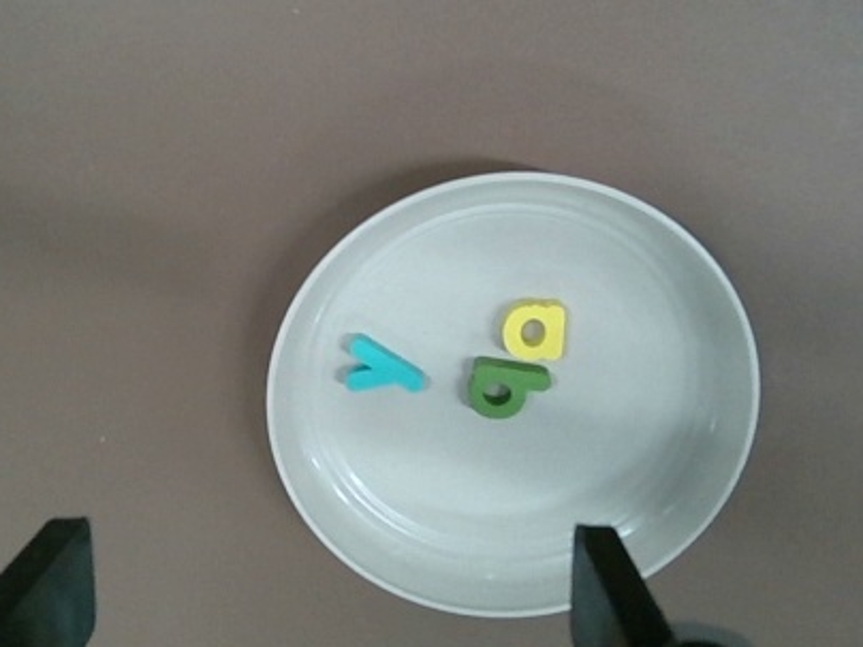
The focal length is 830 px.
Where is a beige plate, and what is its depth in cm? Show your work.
Pixel: (667, 477)
Edges: (282, 483), (739, 303)
Apparent size = √((739 - 282)² + (483 - 303)²) = 491 px
Physical size ≈ 19.8 cm
Distance from the camera = focal length × physical size / apparent size = 830 × 19.8 / 491 = 33.5 cm
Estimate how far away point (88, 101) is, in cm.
32.6
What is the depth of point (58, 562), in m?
0.134
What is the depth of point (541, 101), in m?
0.324
